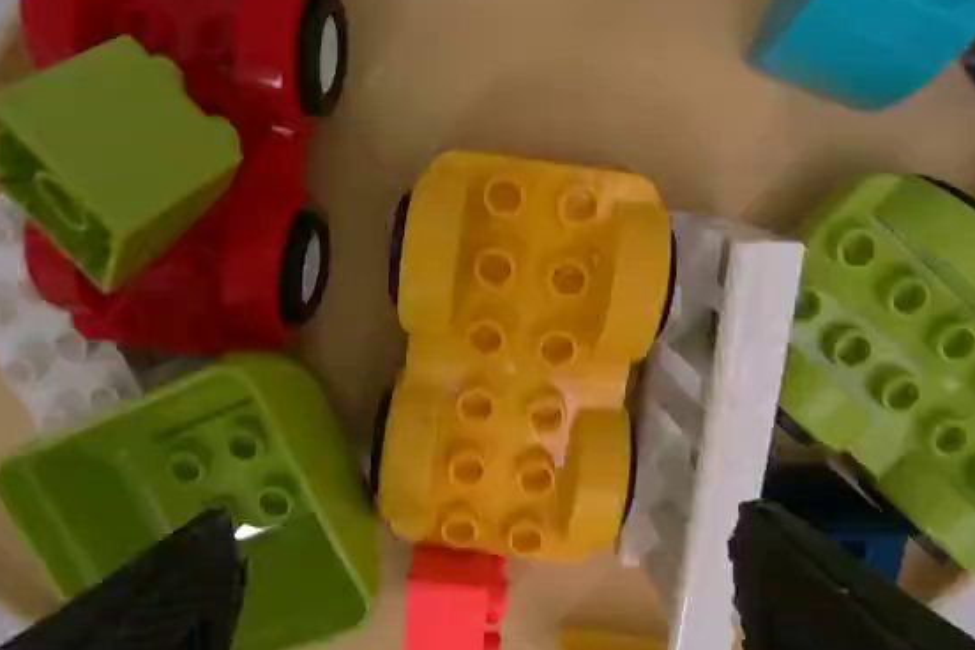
Rotate this picture by 180°. Which side is the white block at (707, 401) on relative to the red block at (456, 587), left or right? -> left
Which horizontal direction in the camera image points from the red block at (456, 587) toward the light-green studded plastic brick at (110, 158): left or right? -> left
Numbering the items starting from the image's right edge, which gets number 1, the light-green studded plastic brick at (110, 158) or the white block at (707, 401)? -> the white block
Sweeping your gaze down the frame from its upper edge, which would you notice first, the light-green studded plastic brick at (110, 158) or the white block at (707, 401)? -> the light-green studded plastic brick
